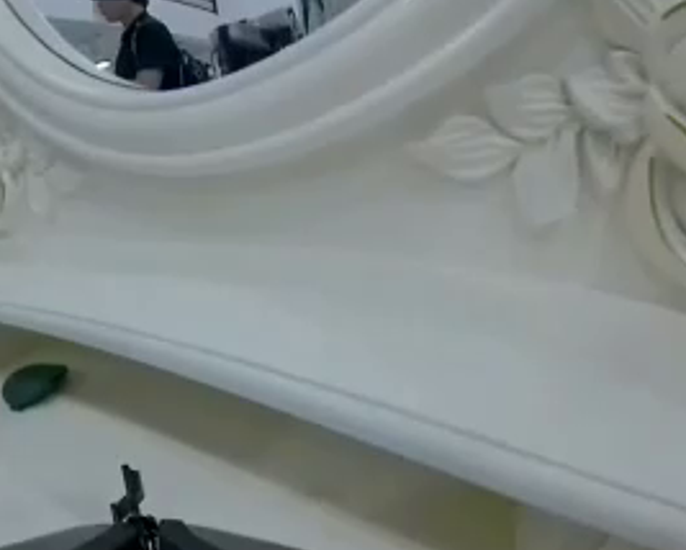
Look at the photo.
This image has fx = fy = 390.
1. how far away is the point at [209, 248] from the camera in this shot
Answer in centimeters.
Roughly 24.2 centimeters.
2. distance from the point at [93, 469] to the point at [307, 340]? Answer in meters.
Roughly 0.141 meters.
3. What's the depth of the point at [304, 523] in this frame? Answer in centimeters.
Roughly 15.6 centimeters.
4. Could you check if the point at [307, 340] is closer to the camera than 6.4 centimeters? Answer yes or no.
No.
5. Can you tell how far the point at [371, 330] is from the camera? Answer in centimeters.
Roughly 15.0 centimeters.
